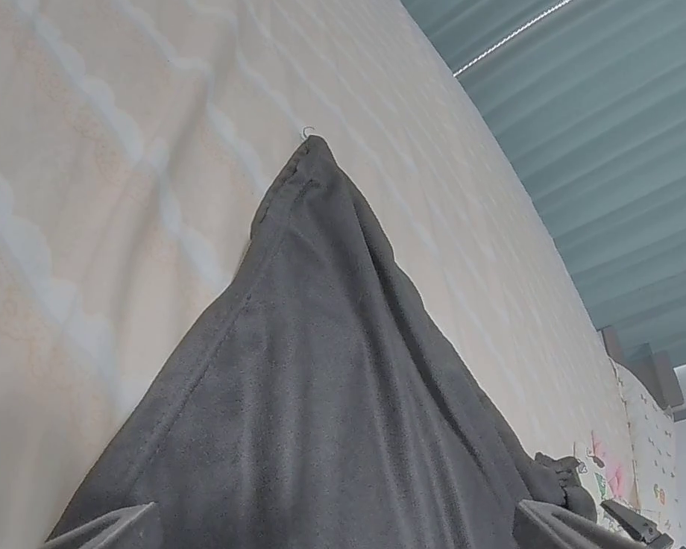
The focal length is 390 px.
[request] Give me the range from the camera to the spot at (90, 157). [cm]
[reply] 15.7 cm
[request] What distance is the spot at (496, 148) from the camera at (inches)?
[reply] 42.4 in
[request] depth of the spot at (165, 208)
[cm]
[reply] 17.6 cm
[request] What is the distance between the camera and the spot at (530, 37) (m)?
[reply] 1.224 m
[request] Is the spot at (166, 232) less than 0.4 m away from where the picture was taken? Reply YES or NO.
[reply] YES
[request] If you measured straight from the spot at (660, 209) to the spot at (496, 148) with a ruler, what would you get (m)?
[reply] 0.864 m
